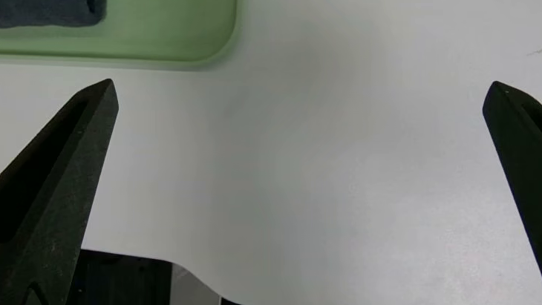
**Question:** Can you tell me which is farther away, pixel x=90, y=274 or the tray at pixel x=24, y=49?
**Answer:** Pixel x=90, y=274

